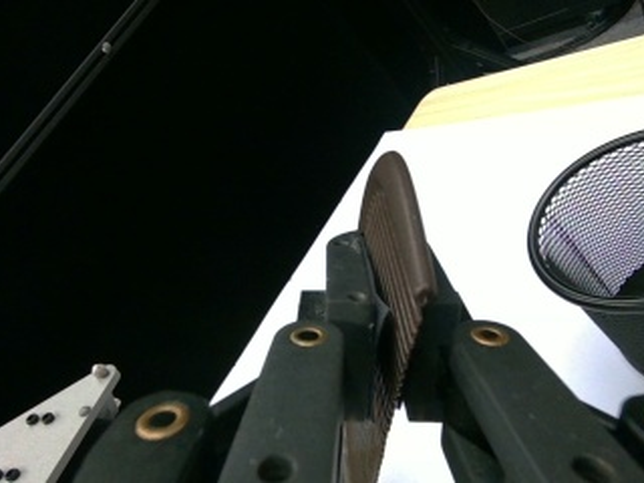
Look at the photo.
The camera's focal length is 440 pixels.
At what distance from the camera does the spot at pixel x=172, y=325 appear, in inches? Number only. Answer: 46.8
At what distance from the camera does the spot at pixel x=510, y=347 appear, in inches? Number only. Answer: 2.6
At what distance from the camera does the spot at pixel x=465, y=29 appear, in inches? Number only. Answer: 56.5
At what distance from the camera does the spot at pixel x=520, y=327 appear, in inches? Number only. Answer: 11.5
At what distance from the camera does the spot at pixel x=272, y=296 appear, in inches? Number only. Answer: 52.6
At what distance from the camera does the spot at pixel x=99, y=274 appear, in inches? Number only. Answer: 42.8
